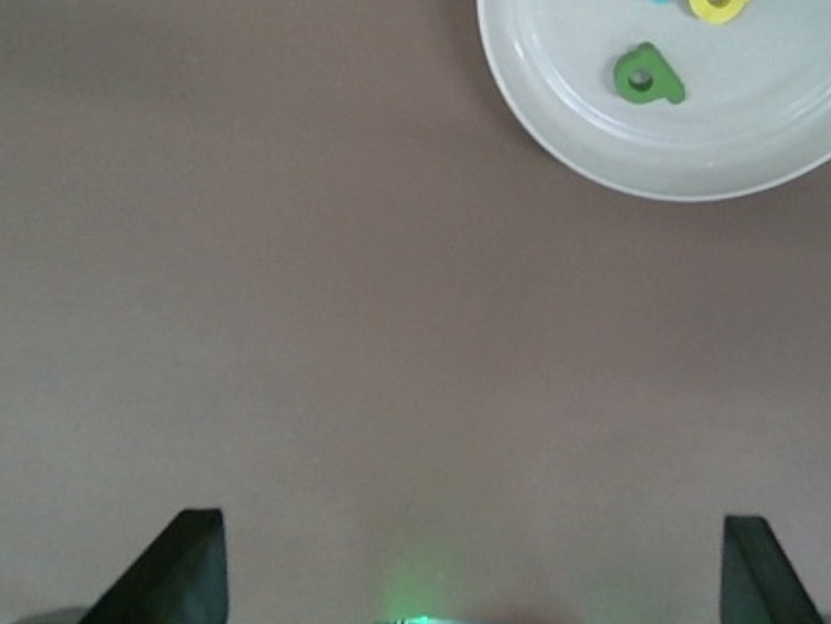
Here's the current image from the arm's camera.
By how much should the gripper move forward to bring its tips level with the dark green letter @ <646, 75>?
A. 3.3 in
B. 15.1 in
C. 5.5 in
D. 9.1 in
D.
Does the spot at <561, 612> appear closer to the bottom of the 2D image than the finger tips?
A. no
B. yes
B.
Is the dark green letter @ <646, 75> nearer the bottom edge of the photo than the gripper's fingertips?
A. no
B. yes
A.
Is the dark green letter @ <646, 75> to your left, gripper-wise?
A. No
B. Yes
A.
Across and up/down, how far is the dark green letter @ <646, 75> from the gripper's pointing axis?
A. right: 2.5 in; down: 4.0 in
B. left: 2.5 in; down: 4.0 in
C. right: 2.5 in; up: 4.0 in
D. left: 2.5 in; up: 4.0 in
C.
